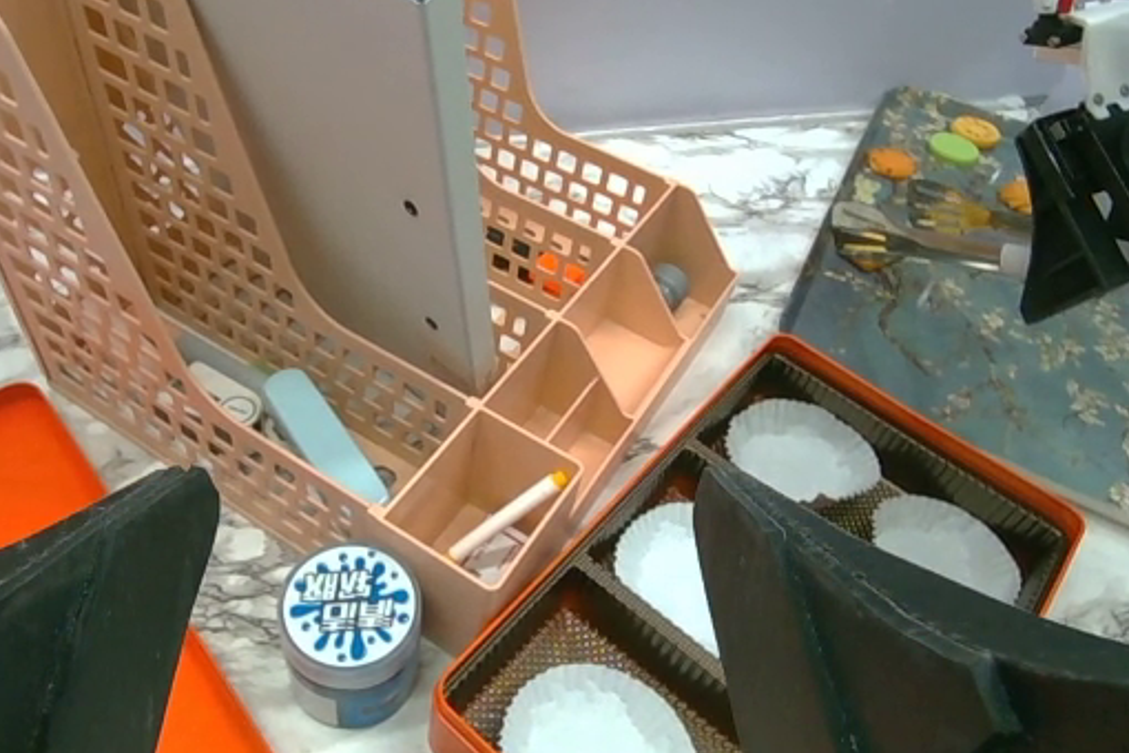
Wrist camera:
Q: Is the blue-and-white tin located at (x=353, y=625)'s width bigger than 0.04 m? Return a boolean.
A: true
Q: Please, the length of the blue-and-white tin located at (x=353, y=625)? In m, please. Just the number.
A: 0.087
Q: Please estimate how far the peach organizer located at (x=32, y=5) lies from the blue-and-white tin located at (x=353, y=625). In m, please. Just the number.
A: 0.325
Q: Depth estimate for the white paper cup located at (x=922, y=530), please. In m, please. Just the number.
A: 0.513
